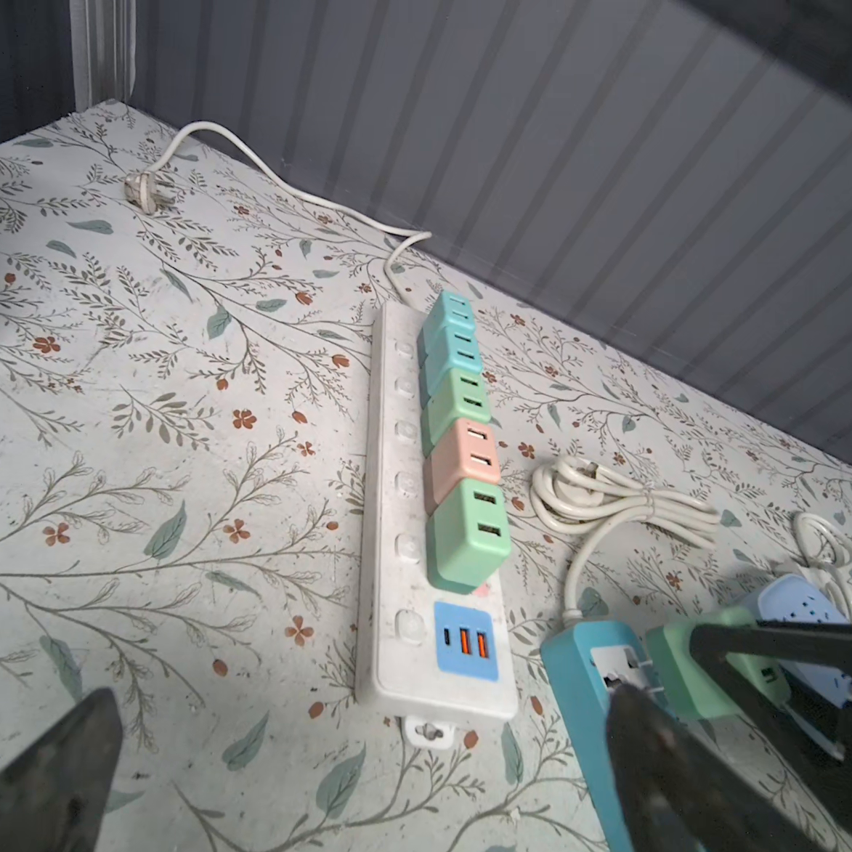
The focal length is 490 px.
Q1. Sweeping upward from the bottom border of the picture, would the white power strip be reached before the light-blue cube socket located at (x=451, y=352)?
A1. yes

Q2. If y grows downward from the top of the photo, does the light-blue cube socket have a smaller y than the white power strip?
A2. yes

